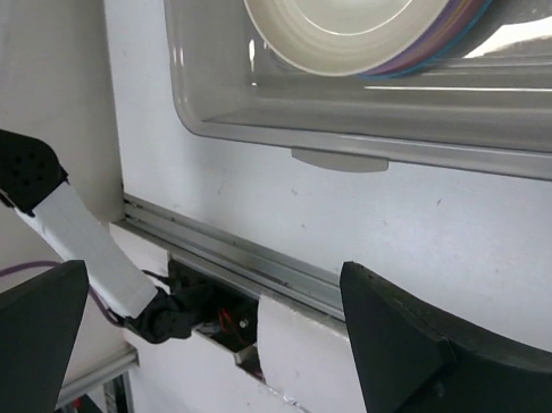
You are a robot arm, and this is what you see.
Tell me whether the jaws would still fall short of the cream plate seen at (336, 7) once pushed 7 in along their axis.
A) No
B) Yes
B)
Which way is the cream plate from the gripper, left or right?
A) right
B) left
A)
